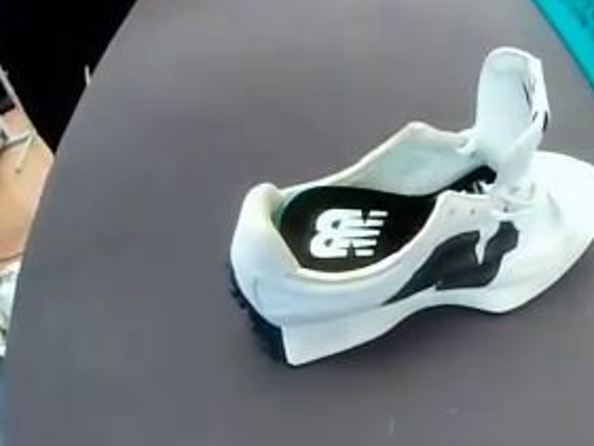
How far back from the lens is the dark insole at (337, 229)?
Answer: Approximately 26.7 cm
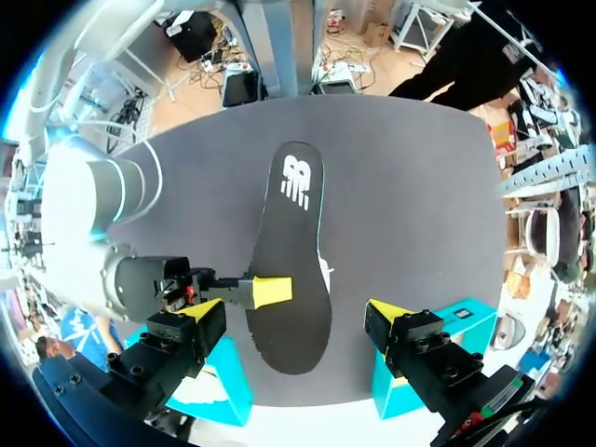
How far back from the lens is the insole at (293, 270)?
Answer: Approximately 18.9 cm
